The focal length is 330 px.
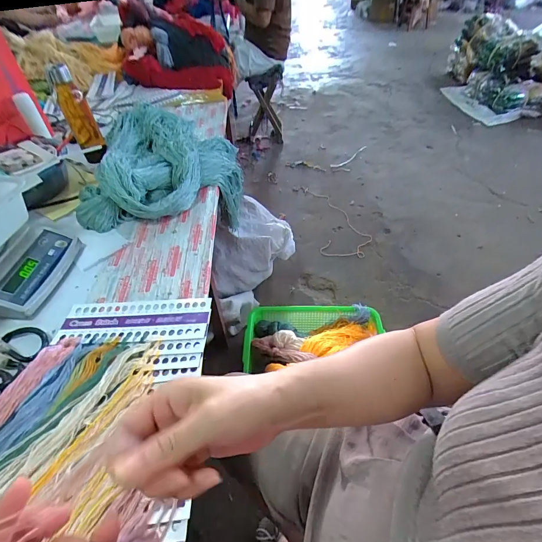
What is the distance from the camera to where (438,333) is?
34.0 cm

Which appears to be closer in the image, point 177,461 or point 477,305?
point 177,461

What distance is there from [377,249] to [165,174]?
3.597 feet

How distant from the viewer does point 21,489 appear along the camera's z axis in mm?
173

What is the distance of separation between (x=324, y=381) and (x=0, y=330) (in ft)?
1.86

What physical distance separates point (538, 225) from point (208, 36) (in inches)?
67.65

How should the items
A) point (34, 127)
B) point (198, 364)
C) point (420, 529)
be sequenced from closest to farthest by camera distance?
1. point (420, 529)
2. point (198, 364)
3. point (34, 127)

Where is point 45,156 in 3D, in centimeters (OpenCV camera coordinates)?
(-50.7, -25.7, 75.6)

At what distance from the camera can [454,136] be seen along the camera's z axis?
7.883ft

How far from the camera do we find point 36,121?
37.15 inches

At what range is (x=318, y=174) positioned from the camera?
2033 millimetres

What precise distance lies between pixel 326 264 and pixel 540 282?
4.097ft

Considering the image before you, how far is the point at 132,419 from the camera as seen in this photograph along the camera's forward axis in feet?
0.73

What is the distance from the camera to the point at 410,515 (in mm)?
316

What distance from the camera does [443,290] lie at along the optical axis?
1.38 m

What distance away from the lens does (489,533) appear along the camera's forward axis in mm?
206

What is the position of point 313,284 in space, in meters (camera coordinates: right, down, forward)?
(0.180, 0.056, 1.412)

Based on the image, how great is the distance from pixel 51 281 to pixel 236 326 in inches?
27.22

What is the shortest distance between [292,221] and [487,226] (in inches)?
37.42

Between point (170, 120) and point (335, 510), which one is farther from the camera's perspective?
point (170, 120)

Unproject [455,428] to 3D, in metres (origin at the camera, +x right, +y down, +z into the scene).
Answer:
(0.147, 0.126, 0.264)

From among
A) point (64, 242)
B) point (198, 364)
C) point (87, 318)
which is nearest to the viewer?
point (198, 364)

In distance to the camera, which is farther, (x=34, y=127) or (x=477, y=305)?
(x=34, y=127)
